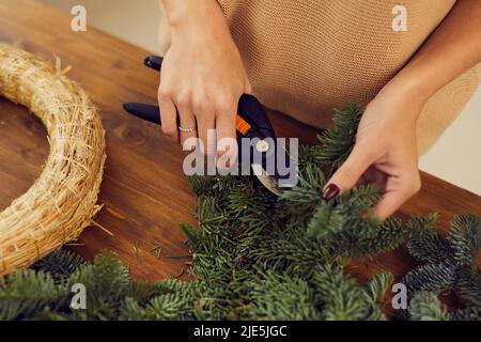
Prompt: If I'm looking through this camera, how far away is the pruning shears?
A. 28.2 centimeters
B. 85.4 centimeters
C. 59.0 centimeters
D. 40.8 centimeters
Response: B

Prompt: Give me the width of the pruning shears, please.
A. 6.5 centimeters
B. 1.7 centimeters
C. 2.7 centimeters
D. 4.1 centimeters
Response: A

